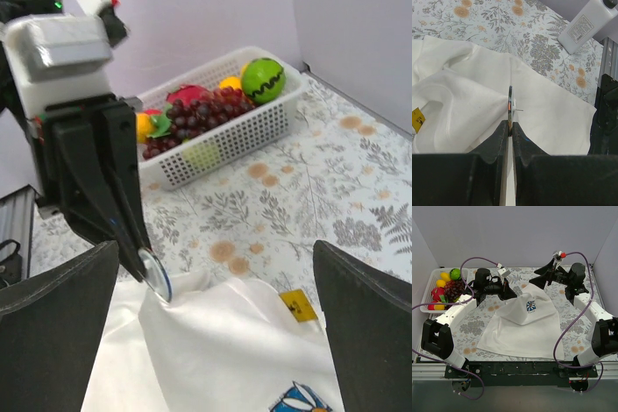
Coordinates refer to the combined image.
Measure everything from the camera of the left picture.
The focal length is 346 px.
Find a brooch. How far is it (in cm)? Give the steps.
Location: (154, 273)
Edges: (141, 248), (168, 301)
Span in pixels = sqrt((168 - 141)^2 + (301 - 248)^2) = 59 px
Real span ≈ 4.3 cm
Distance = focal length * real span / span in pixels = 346 * 4.3 / 59 = 25.2 cm
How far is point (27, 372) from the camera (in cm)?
7.9
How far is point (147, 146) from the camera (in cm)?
67.4
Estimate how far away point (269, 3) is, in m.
0.761
